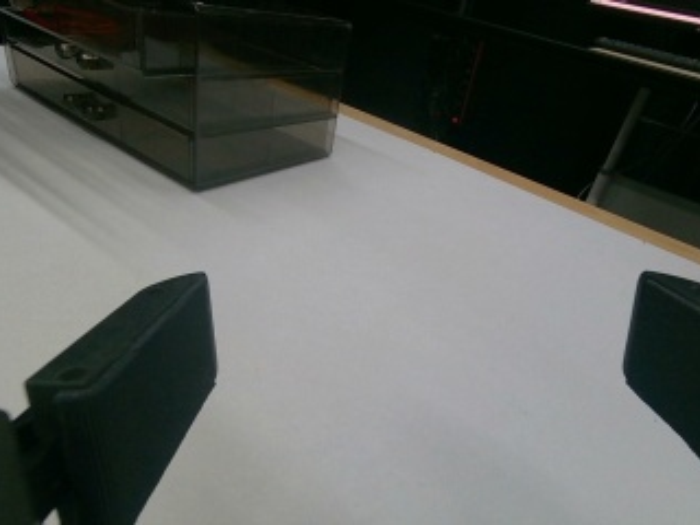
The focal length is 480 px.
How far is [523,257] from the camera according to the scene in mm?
306

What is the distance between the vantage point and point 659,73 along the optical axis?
1.008 meters

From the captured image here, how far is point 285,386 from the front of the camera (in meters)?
0.180

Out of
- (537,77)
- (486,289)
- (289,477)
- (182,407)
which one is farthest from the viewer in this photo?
(537,77)

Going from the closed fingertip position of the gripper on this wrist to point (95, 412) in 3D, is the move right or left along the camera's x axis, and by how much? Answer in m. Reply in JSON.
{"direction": "left", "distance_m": 0.046}

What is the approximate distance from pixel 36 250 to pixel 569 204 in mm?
420

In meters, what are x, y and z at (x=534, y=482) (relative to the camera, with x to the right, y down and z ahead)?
(0.064, 0.076, 0.160)

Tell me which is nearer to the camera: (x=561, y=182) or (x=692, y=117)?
(x=692, y=117)

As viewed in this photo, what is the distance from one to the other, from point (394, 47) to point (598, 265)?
1.430m

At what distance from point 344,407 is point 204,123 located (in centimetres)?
19.2

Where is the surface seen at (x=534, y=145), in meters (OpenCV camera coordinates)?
(0.727, -0.459, 1.820)

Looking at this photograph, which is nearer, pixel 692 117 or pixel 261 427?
pixel 261 427

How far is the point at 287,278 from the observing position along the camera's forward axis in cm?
24.0

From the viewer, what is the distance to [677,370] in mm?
80

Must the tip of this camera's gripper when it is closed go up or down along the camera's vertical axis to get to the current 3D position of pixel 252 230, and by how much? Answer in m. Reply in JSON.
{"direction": "up", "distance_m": 0.025}

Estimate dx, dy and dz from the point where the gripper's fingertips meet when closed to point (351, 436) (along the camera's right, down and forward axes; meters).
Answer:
(-0.015, 0.054, 0.054)

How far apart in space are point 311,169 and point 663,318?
0.309 metres

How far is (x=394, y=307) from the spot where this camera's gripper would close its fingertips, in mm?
124

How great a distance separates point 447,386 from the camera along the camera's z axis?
0.634ft

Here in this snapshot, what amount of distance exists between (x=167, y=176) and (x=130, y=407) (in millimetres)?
273

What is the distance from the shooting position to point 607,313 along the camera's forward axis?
262mm

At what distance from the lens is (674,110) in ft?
4.841

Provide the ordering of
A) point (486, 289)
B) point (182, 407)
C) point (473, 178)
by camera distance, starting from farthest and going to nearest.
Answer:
point (473, 178) > point (486, 289) > point (182, 407)

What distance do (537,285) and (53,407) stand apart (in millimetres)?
264

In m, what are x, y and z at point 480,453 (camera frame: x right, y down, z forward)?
(0.047, 0.068, 0.167)

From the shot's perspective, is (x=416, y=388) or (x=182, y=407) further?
(x=416, y=388)

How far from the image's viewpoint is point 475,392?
19.3cm
